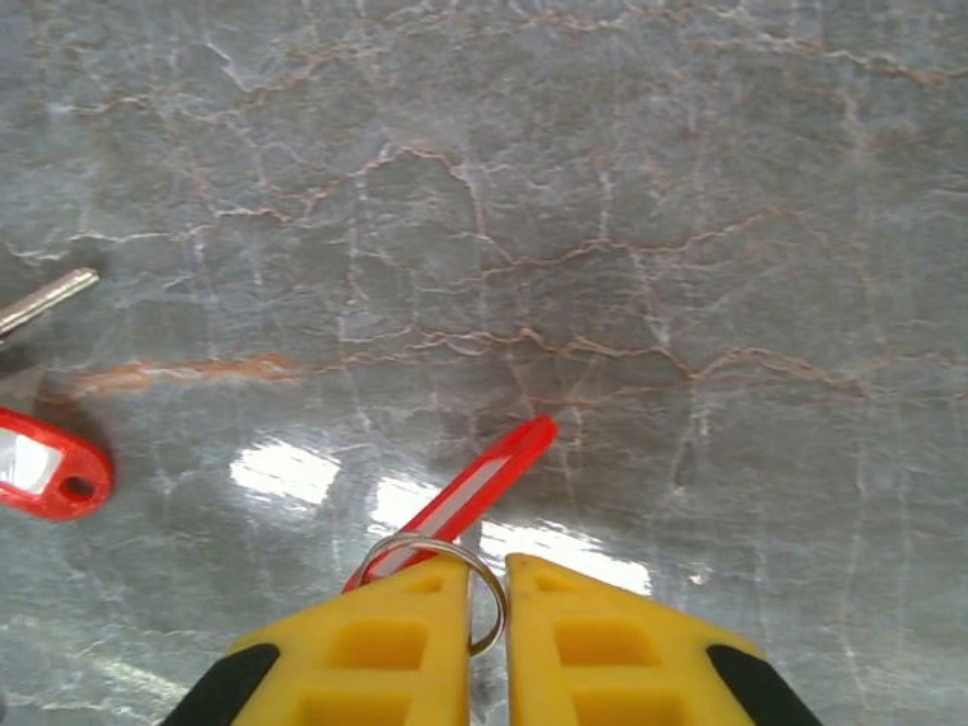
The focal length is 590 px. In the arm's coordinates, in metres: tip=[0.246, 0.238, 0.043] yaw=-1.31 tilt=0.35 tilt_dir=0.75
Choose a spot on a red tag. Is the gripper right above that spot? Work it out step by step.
Red tag: pixel (472, 489)
Where the gripper would land: (515, 507)
Offset right in the picture ≈ -0.007 m
Offset up in the picture ≈ 0.008 m
Picture right, in the arm's axes = (cos(yaw), sin(yaw)) = (cos(-1.31), sin(-1.31)) = (0.258, -0.966)
Picture up, in the arm's axes = (-sin(yaw), cos(yaw)) = (0.966, 0.258)
Move = offset right × picture right + offset up × picture up = -0.007 × (0.258, -0.966) + 0.008 × (0.966, 0.258) = (0.006, 0.009) m
New position = tip + move = (0.246, 0.238) + (0.006, 0.009) = (0.252, 0.247) m
Distance to move = √(0.006² + 0.009²) = 0.011 m
Lined up (within 0.02 m)? 0.011 < 0.02, so yes
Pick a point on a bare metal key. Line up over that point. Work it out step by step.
Bare metal key: pixel (46, 300)
Where the gripper would land: (515, 507)
Offset right in the picture ≈ -0.103 m
Offset up in the picture ≈ 0.042 m
Picture right, in the arm's axes = (cos(yaw), sin(yaw)) = (cos(-1.31), sin(-1.31)) = (0.258, -0.966)
Picture up, in the arm's axes = (-sin(yaw), cos(yaw)) = (0.966, 0.258)
Move = offset right × picture right + offset up × picture up = -0.103 × (0.258, -0.966) + 0.042 × (0.966, 0.258) = (0.014, 0.110) m
New position = tip + move = (0.246, 0.238) + (0.014, 0.110) = (0.260, 0.348) m
Distance to move = √(0.014² + 0.110²) = 0.111 m
Already lined up (within 0.02 m)? 0.111 ≥ 0.02, so no
